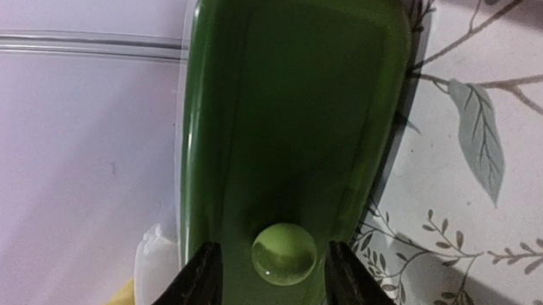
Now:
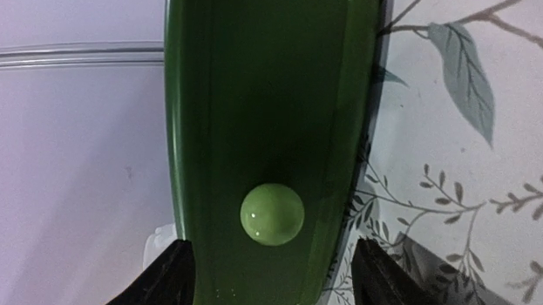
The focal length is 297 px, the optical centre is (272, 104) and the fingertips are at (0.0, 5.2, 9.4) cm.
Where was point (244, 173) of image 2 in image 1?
[258, 207]
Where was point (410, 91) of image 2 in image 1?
[423, 139]
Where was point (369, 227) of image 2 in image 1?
[366, 256]
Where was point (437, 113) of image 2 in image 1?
[448, 166]
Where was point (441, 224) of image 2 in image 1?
[439, 265]
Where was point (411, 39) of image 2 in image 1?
[430, 90]
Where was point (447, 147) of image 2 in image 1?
[453, 198]
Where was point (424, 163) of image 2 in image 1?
[429, 208]
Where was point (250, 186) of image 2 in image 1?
[264, 222]
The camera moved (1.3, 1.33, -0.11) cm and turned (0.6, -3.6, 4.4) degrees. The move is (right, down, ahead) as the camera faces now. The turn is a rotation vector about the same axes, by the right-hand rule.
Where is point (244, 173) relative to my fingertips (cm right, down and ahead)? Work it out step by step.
In image 1: (258, 207)
Lens distortion: small
Corrected for the turn = (258, 207) rotated by (-0.6, 3.6, -4.4) degrees = (285, 211)
Parallax in x = 285 - 244 = 41 px
Pixels from centre = 285 - 272 = 13 px
Depth = (focal length * move right - pixels from centre * move ahead) / parallax = (297 * 1.3 - 13 * (-0.11)) / 41 = (386.1 - (-1.43)) / 41 = 387.53 / 41 = 9.5 cm
Right of the camera = (x - centre x) * depth / focal length = (244 - 272) * 9.5 / 297 = -0.9 cm
Down from the camera = (y - centre y) * depth / focal length = (173 - 104) * 9.5 / 297 = 2.2 cm
From the fingertips = (right, down, depth) - fingertips = (-0.9, 2.2, 9.5) - (0.0, 5.2, 9.4) = (-0.9, -3.0, 0.1) cm
If I closed now, would that point be between the fingertips? no
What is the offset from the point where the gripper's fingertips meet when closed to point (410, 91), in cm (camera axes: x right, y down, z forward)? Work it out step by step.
In image 1: (423, 139)
Lens distortion: too large to triangulate
Estimated depth: about 9.2 cm
Right of the camera: about 4.6 cm
Down from the camera: about -0.5 cm
From the fingertips = (right, down, depth) - fingertips = (4.6, -0.5, 9.2) - (0.0, 5.2, 9.4) = (4.6, -5.7, -0.2) cm
If I closed now, would that point be between the fingertips? no
